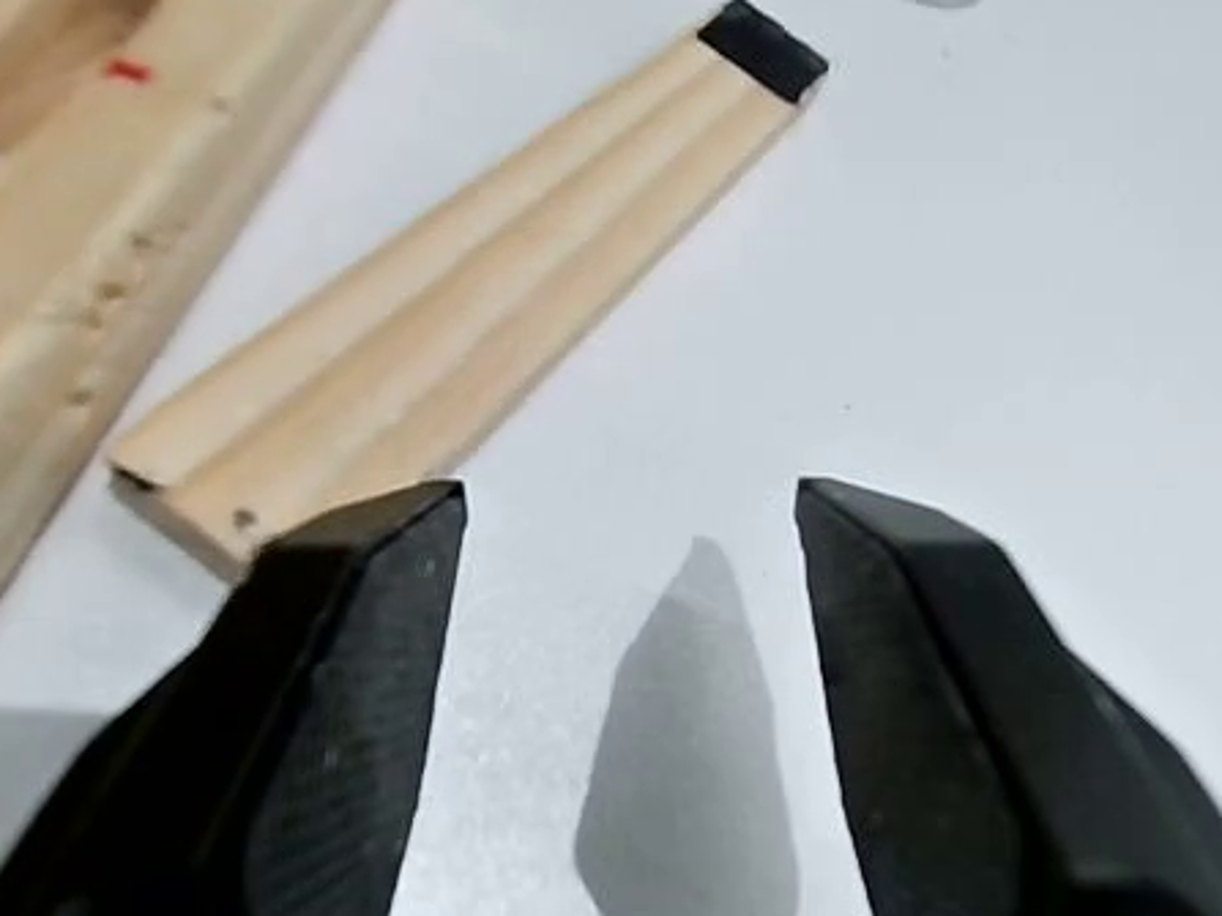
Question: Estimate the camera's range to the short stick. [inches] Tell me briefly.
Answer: The depth is 5 in.

